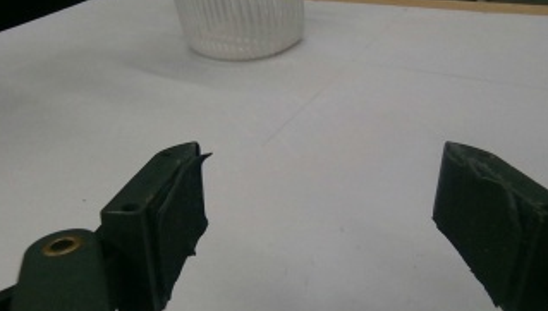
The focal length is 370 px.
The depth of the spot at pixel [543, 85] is 0.252 m.
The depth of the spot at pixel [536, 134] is 0.213 m.
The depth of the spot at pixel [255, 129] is 0.257 m.
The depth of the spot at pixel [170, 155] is 0.092 m.
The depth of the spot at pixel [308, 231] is 0.182 m.
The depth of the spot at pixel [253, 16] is 0.318 m.
